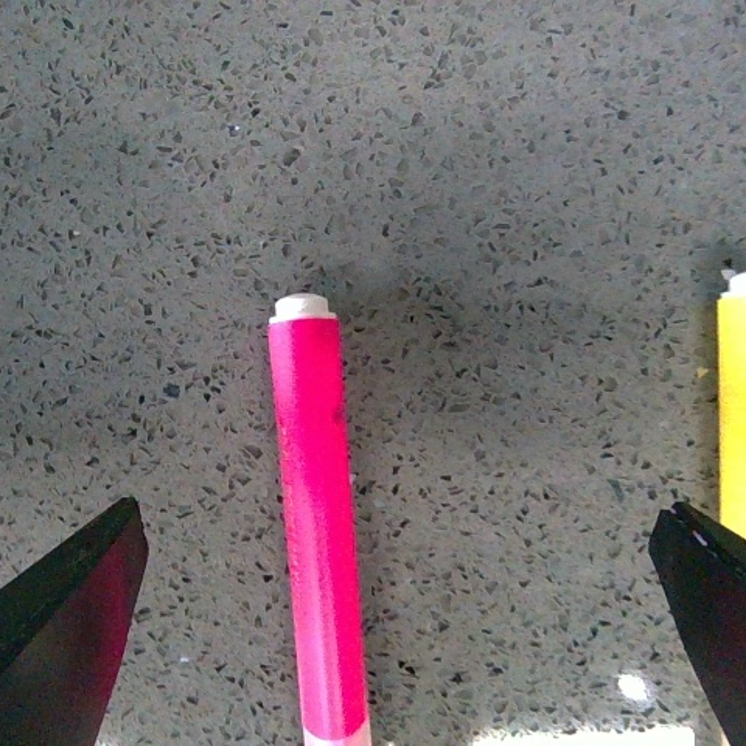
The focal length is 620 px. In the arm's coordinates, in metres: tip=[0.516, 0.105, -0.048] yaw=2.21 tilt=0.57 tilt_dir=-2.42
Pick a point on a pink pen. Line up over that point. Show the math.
Pink pen: pixel (306, 361)
Spot straight below the gripper: (378, 486)
Error right in the picture ≈ -0.016 m
Error up in the picture ≈ 0.028 m
Picture right, in the arm's axes = (cos(yaw), sin(yaw)) = (cos(2.21), sin(2.21)) = (-0.597, 0.803)
Picture up, in the arm's axes = (-sin(yaw), cos(yaw)) = (-0.803, -0.597)
Move = error right * picture right + error up * picture up = -0.016 * (-0.597, 0.803) + 0.028 * (-0.803, -0.597) = (-0.013, -0.030) m
Goal = tip + move = (0.516, 0.105) + (-0.013, -0.030) = (0.503, 0.075) m
Distance to move = sqrt((-0.013)^2 + (-0.030)^2) = 0.033 m
Lined up before moving (within 0.02 m)? 0.033 >= 0.02, so no
